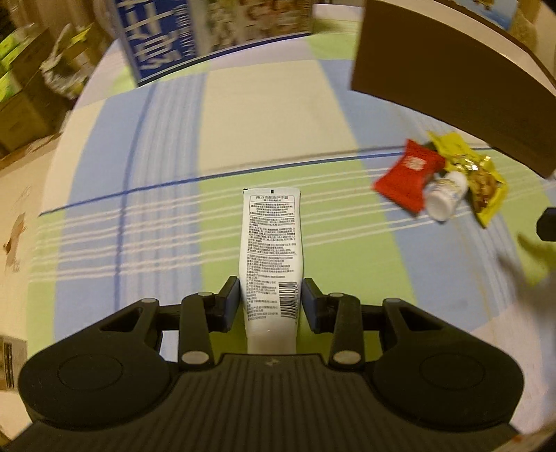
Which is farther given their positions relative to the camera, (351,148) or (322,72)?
(322,72)

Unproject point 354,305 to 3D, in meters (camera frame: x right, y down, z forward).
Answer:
(0.033, 0.033, 0.095)

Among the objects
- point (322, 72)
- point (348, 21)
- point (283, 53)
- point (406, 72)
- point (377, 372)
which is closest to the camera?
point (377, 372)

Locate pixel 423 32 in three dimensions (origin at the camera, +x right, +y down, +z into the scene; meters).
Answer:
(0.145, -0.180, 0.165)

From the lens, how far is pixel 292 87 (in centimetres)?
26.7

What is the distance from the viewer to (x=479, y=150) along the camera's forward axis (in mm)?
231

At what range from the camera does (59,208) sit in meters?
0.203

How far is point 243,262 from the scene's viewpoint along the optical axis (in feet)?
0.545

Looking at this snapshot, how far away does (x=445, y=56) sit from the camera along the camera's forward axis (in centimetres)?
17.5

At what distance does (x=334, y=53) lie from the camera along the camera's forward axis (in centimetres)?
30.7

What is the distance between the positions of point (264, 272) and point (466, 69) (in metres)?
0.278

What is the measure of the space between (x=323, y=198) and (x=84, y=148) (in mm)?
271

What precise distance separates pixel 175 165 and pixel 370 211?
175mm

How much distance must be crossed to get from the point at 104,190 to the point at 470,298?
0.341 meters

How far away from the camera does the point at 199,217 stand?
0.199 meters

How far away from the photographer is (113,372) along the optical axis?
0.047 meters

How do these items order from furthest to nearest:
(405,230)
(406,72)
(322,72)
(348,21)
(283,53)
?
1. (348,21)
2. (283,53)
3. (322,72)
4. (406,72)
5. (405,230)

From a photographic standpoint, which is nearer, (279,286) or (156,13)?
(279,286)

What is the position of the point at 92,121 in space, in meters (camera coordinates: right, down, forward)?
(-0.229, -0.128, 0.257)

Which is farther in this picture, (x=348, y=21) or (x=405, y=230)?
(x=348, y=21)

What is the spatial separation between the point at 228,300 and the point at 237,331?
5.1 centimetres

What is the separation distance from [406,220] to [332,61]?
0.792 ft

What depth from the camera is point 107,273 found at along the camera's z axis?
0.580 feet
